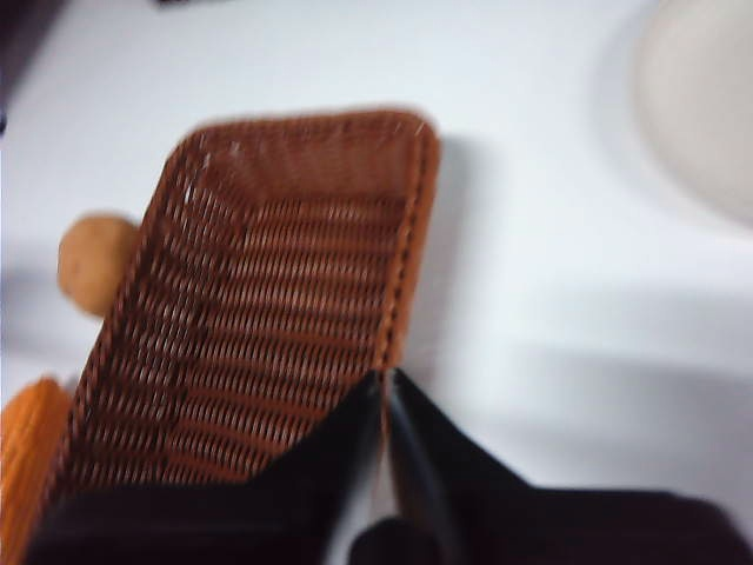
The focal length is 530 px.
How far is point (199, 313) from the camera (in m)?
0.356
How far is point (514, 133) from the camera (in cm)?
34.8
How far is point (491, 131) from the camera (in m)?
0.355
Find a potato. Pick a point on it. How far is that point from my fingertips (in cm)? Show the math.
Where the fingertips would meet: at (385, 383), depth ≈ 13.4 cm
Potato: at (98, 261), depth ≈ 34.7 cm
Forward = object depth - fingertip depth = 34.7 - 13.4 = 21.3 cm
Right of the fingertips ≈ -18.7 cm
Down from the fingertips ≈ -3.8 cm
Straight-line distance = √(forward² + right² + down²) = √(21.3² + (-18.7)² + (-3.8)²) = 28.6 cm
